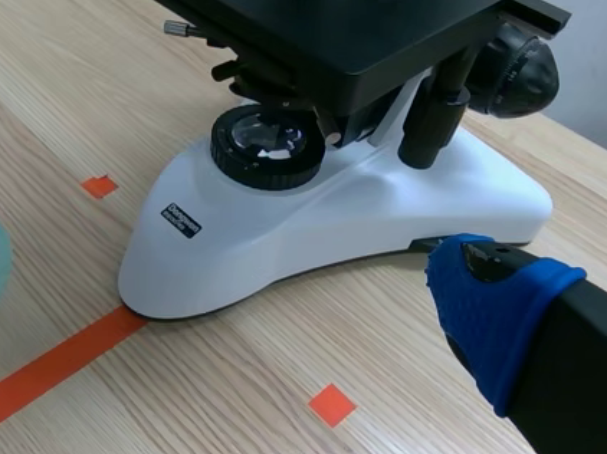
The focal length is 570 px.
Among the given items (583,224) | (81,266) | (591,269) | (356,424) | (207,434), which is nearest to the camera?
(207,434)

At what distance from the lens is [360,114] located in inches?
13.03

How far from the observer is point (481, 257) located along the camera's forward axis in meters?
0.104

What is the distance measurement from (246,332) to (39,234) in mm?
144

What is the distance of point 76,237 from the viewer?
1.129 ft

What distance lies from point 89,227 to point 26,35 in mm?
242

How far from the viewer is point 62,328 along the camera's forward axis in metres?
0.299

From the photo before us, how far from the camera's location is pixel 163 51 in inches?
19.97

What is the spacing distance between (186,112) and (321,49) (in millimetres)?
280

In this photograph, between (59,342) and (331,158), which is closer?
(59,342)

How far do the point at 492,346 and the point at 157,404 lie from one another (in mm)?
222

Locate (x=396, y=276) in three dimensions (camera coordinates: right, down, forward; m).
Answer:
(0.061, 0.033, 0.378)

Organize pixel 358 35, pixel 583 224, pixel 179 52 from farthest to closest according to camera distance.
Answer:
pixel 179 52, pixel 583 224, pixel 358 35

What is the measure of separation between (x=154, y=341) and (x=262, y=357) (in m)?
0.061

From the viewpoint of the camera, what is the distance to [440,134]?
309mm

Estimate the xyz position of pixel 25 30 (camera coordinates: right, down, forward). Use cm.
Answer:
(-25.0, -17.7, 48.8)

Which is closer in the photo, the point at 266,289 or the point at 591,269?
the point at 266,289

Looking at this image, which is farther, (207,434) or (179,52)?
(179,52)

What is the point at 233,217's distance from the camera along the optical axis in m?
0.296

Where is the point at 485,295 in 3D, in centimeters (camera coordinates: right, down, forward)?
(3.2, 1.2, 10.2)

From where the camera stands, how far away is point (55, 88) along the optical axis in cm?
44.1

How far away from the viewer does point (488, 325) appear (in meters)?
0.101

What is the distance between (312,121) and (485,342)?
0.252 metres
